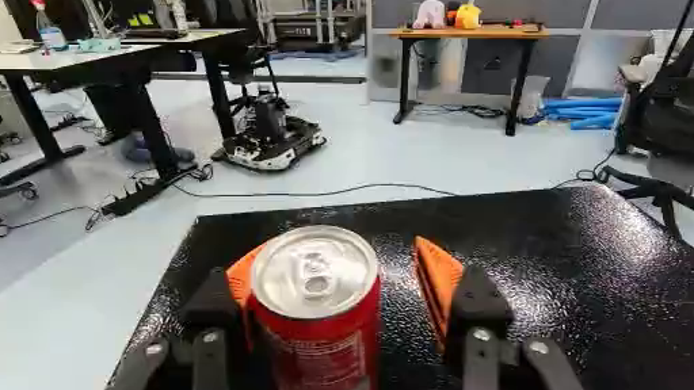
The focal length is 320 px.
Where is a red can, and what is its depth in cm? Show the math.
Pixel: (315, 280)
Edges: (264, 333), (377, 333)
Span in the image = 377 - 264 = 113 px
Physical span ≈ 5.3 cm
Depth = focal length * physical span / span in the image = 320 * 5.3 / 113 = 15.0 cm
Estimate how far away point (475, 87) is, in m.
2.842
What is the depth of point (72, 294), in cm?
128.8
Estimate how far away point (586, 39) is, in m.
2.499
